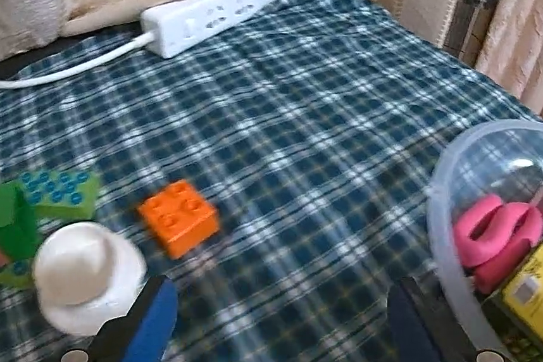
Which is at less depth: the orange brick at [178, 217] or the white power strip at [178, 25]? The orange brick
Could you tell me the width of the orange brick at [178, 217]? ~1.3 inches
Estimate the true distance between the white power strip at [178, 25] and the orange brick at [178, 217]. ~8.1 inches
